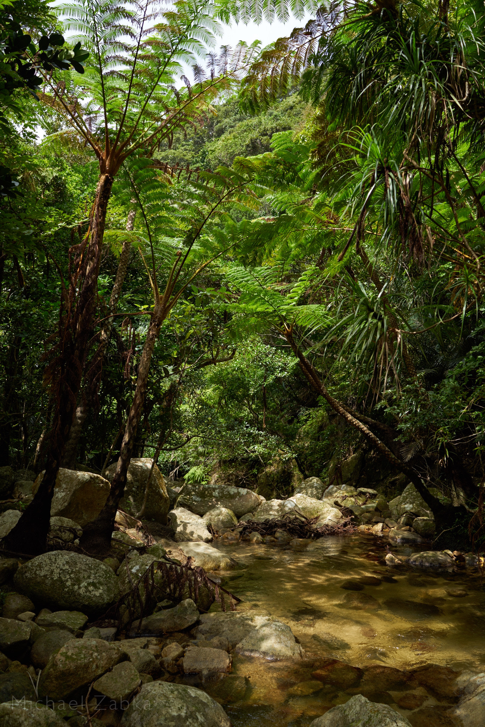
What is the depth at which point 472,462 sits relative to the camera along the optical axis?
24.2ft

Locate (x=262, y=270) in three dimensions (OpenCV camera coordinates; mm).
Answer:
(234, -1099, 5281)

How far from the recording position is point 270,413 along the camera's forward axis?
12172 mm

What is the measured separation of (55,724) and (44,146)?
19.6 ft

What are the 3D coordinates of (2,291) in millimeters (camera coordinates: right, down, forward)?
(-3541, -1064, 6598)

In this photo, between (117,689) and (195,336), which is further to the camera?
(195,336)

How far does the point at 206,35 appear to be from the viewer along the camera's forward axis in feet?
15.0

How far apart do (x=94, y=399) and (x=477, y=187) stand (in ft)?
15.1

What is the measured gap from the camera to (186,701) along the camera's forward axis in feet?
7.36

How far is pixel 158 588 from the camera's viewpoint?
12.3 ft

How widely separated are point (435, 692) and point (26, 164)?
532 centimetres

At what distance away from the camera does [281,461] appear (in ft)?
38.0

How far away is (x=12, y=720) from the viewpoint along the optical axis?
1.79m

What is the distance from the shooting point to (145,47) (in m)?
4.53

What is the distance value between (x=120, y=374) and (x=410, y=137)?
16.9ft

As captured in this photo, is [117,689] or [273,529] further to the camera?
[273,529]

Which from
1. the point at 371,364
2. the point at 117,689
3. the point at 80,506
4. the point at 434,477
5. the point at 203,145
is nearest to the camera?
the point at 117,689

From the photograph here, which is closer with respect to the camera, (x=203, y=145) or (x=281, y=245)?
(x=281, y=245)

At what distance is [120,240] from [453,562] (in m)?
6.06

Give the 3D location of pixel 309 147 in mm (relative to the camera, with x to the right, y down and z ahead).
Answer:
(740, -2388, 4941)

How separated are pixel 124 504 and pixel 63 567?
3.40m

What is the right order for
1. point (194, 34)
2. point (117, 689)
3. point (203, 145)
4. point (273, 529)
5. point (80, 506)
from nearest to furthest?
point (117, 689)
point (194, 34)
point (80, 506)
point (273, 529)
point (203, 145)

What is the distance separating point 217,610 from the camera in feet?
13.5
